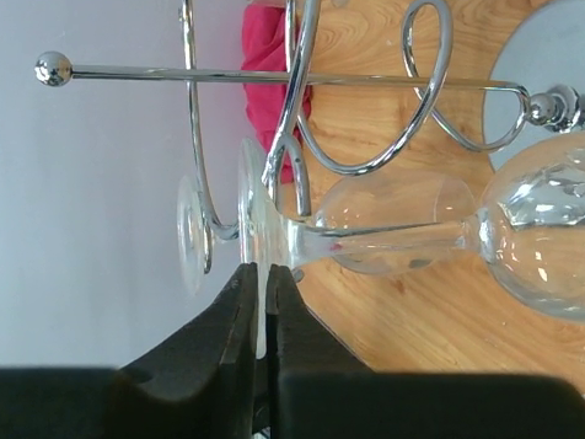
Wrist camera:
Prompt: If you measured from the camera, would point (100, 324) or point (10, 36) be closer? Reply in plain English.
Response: Point (10, 36), I think.

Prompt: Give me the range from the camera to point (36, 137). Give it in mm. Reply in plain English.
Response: It's roughly 747 mm from the lens.

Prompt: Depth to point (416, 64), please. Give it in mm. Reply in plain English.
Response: Around 491 mm.

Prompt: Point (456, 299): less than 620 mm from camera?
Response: Yes.

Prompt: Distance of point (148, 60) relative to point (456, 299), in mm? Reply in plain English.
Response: That's roughly 565 mm.

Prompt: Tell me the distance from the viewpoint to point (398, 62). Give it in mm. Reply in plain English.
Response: 519 mm from the camera.

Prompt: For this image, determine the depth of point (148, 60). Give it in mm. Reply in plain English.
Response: It's roughly 775 mm from the lens.

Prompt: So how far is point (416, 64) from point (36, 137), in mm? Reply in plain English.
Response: Around 547 mm.

